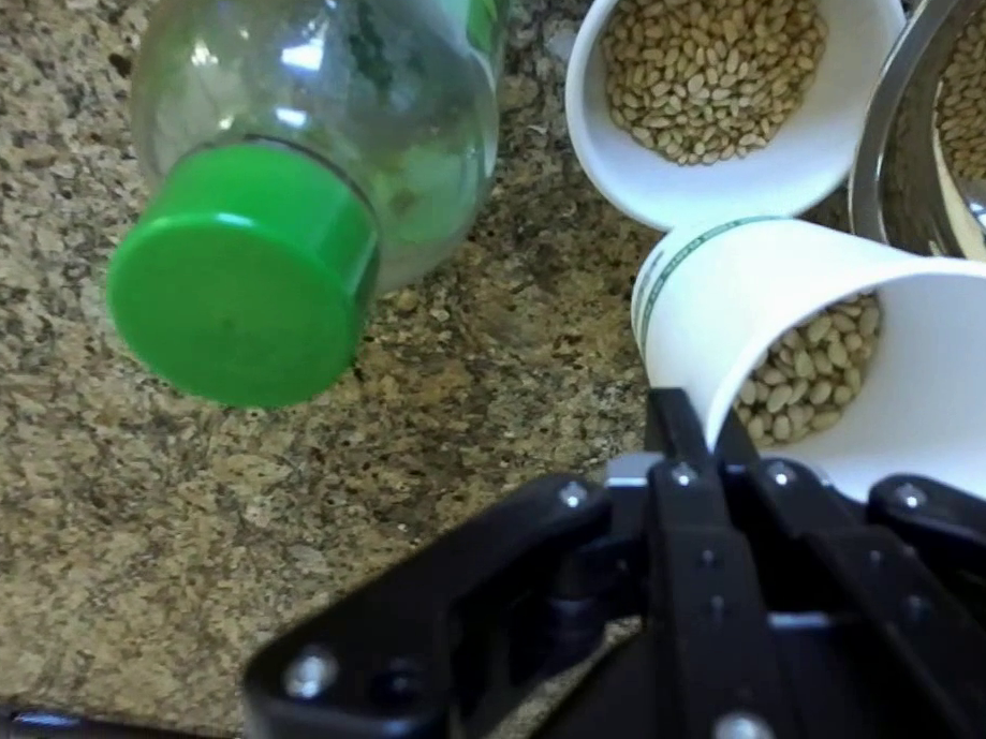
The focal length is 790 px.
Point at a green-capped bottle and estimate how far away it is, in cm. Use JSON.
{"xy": [313, 102], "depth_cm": 15.1}
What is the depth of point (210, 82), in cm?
15.2
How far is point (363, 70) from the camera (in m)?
0.159
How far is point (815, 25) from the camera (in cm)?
33.1
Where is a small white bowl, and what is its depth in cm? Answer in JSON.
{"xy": [771, 182], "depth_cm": 35.4}
